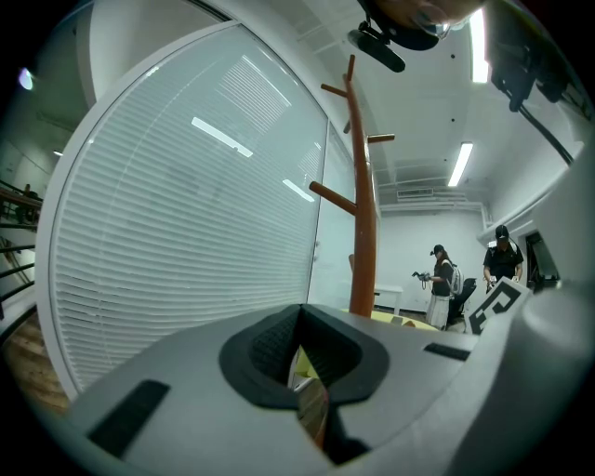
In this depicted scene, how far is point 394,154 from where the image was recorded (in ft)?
7.045

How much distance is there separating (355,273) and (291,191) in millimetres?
595

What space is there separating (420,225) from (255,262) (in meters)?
3.946

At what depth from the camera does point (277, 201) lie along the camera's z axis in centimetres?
62.4

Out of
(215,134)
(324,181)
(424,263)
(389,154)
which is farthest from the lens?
(424,263)

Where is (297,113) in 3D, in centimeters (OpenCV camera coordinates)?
(-1.0, -77.6, 71.0)

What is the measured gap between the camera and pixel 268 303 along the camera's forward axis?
0.590 meters

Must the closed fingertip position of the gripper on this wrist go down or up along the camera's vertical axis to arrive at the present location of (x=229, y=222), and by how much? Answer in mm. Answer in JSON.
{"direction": "up", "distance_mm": 105}

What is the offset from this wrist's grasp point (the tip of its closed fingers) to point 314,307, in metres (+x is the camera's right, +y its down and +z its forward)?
(0.005, 0.001, -0.007)

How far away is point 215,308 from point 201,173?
17.86 inches

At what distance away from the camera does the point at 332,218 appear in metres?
1.024

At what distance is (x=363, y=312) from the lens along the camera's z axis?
16.3 cm

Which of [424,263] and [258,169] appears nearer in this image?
[258,169]

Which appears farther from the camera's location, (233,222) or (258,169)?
(258,169)

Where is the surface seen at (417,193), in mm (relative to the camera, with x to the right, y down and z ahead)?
(2765, -1014, 2599)

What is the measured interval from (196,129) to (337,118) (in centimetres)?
143.3

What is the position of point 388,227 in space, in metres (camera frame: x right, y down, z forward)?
(2.331, -0.265, 3.290)

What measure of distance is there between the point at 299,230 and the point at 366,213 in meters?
0.561

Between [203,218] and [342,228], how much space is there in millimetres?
1046

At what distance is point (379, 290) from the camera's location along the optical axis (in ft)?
6.251

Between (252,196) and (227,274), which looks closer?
(227,274)

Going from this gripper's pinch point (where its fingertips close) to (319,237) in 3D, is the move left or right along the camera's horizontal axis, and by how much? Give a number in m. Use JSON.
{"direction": "right", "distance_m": 0.124}

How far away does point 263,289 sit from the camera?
1.882 feet

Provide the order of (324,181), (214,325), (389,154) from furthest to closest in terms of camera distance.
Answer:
(389,154) → (324,181) → (214,325)

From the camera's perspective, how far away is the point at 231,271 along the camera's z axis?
0.466 meters

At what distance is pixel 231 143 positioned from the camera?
437 millimetres

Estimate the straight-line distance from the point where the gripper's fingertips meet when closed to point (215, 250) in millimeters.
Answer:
422
